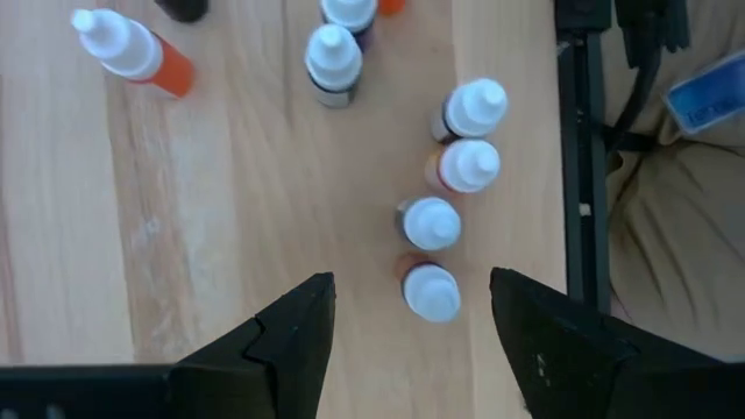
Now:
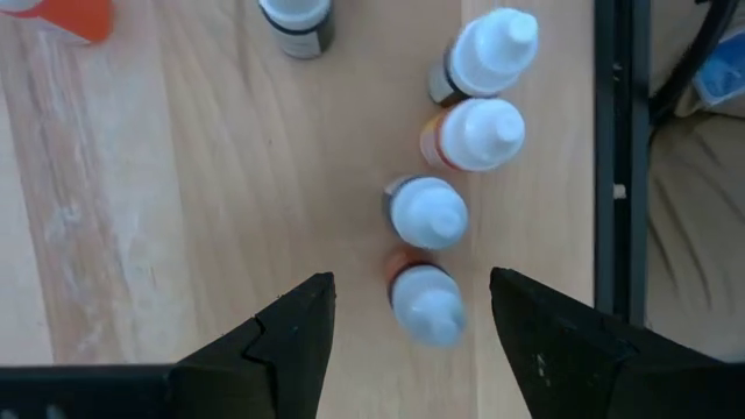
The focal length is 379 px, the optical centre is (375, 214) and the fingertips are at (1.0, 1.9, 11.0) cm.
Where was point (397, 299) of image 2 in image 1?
[408, 293]
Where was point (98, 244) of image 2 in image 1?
[171, 251]
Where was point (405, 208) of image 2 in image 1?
[414, 221]
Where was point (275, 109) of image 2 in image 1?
[311, 145]
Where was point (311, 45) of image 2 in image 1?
[342, 99]
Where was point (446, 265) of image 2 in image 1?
[445, 264]
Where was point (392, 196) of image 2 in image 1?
[404, 212]
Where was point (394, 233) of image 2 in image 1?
[405, 240]
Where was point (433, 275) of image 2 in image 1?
[435, 268]
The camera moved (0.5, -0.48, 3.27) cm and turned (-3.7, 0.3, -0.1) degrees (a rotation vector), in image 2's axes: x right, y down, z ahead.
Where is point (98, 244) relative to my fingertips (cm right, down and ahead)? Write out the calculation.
Match in image 1: (171, 251)
Lens distortion: small
Without the rotation = (171, 251) rotated by (3.7, -0.3, 0.1) degrees = (169, 226)
Disparity in x = 169 - 98 = 71 px
Pixels from centre = 169 - 375 = -206 px
Depth = (focal length * move right - pixels from centre * move ahead) / disparity = (379 * 0.5 - (-206) * 3.27) / 71 = (189.5 - (-673.62)) / 71 = 863.12 / 71 = 12.2 cm
Right of the camera ~ -9.1 cm
Down from the camera ~ 1.0 cm
Offset = (right, down, depth) - fingertips = (-9.1, 1.0, 12.2) - (1.0, 1.9, 11.0) = (-10.1, -0.9, 1.2) cm
Between the fingers? no
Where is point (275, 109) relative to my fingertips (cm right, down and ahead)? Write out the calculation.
Match in image 1: (311, 145)
Lens distortion: small
Without the rotation = (311, 145) rotated by (3.7, -0.3, 0.1) degrees = (308, 119)
Disparity in x = 308 - 275 = 33 px
Pixels from centre = 308 - 375 = -67 px
Depth = (focal length * move right - pixels from centre * move ahead) / disparity = (379 * 0.5 - (-67) * 3.27) / 33 = (189.5 - (-219.09)) / 33 = 408.59 / 33 = 12.4 cm
Right of the camera = (x - centre x) * depth / focal length = (275 - 375) * 12.4 / 379 = -3.3 cm
Down from the camera = (y - centre y) * depth / focal length = (109 - 214) * 12.4 / 379 = -3.4 cm
Offset = (right, down, depth) - fingertips = (-3.3, -3.4, 12.4) - (1.0, 1.9, 11.0) = (-4.3, -5.3, 1.4) cm
Between the fingers? no
